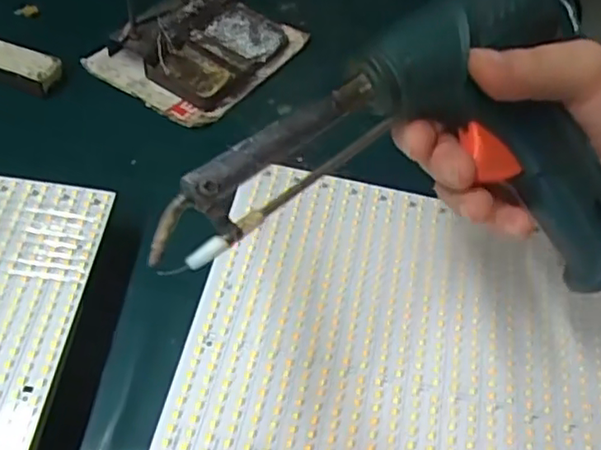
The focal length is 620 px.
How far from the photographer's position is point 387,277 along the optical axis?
1.128 feet

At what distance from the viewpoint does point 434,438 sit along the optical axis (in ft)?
0.948

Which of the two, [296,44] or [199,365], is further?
[296,44]

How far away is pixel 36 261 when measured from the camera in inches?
12.85

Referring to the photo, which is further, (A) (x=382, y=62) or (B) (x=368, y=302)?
(B) (x=368, y=302)

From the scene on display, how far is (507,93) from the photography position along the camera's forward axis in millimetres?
239

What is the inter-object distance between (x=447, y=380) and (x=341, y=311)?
63 millimetres

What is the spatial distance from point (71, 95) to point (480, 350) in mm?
348

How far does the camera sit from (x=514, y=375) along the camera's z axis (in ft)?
1.026

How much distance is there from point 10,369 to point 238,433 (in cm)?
11.4

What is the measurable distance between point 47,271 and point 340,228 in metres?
0.164

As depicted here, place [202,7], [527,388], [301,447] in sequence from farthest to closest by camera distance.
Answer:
[202,7] → [527,388] → [301,447]

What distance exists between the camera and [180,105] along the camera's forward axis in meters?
0.465

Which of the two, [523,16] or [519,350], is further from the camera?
[519,350]

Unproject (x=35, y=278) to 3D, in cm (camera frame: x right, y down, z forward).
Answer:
(-14.0, 2.8, 32.1)

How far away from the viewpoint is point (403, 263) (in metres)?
0.351

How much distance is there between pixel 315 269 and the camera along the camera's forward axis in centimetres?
34.2

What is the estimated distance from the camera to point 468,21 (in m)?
0.242

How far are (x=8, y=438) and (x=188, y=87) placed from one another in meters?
0.288

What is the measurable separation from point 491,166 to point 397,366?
110 millimetres

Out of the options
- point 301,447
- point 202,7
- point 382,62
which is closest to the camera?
point 382,62

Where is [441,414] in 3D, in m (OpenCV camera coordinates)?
(0.067, 0.091, 0.297)

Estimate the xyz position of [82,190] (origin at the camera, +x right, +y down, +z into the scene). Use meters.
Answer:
(-0.128, -0.020, 0.358)
